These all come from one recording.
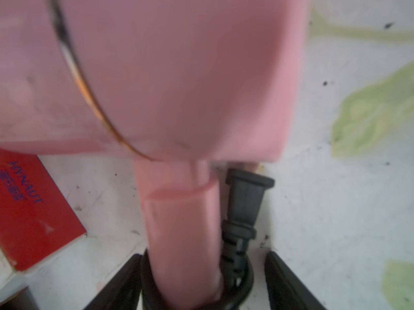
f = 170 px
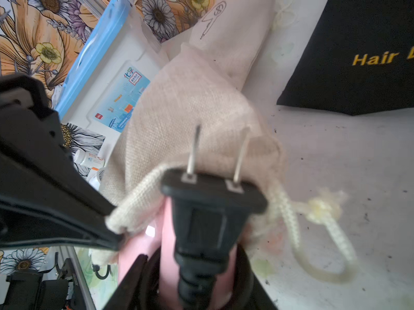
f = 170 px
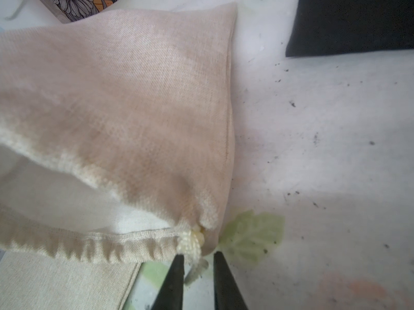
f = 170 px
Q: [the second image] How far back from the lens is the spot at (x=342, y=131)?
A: Somewhere near 21 centimetres.
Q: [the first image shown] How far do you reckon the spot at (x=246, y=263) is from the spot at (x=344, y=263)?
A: 5 centimetres or so.
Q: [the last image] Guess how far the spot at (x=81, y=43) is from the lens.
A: Maybe 11 centimetres.
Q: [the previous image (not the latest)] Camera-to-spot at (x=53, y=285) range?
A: Around 34 centimetres.
